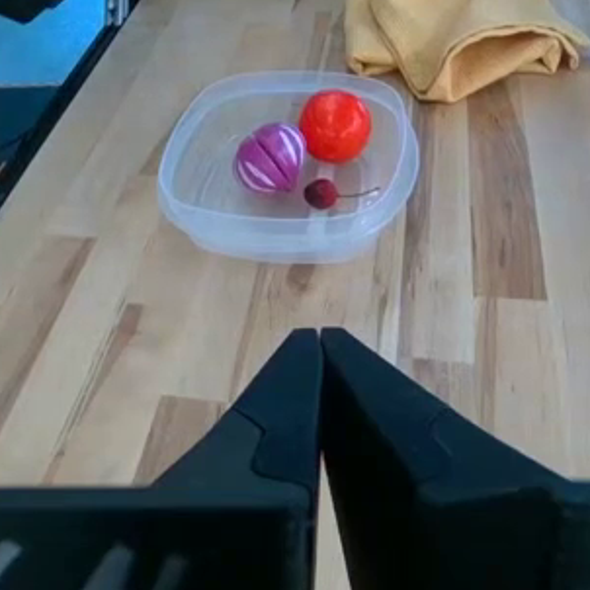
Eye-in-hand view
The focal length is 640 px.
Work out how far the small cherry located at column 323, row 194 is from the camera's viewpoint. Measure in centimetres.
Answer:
~44.8 cm.
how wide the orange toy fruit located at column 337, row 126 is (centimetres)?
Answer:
~5.0 cm.
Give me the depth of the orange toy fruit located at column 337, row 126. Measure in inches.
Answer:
~18.0 in.
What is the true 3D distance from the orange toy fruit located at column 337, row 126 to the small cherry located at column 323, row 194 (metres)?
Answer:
~0.052 m.
